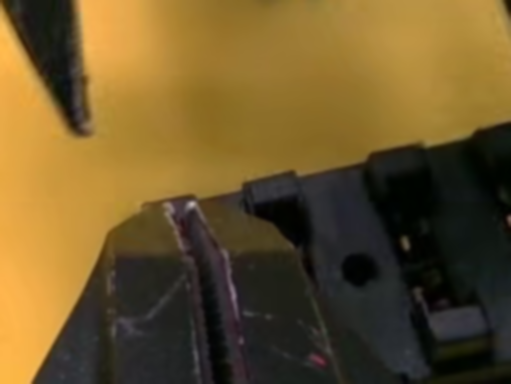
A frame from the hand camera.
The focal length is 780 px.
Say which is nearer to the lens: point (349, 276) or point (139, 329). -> point (139, 329)
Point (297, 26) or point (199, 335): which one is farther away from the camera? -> point (297, 26)
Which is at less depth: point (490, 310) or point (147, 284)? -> point (147, 284)
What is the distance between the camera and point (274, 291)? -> roughly 7.3 centimetres
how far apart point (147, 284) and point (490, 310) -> roughly 5.9 centimetres
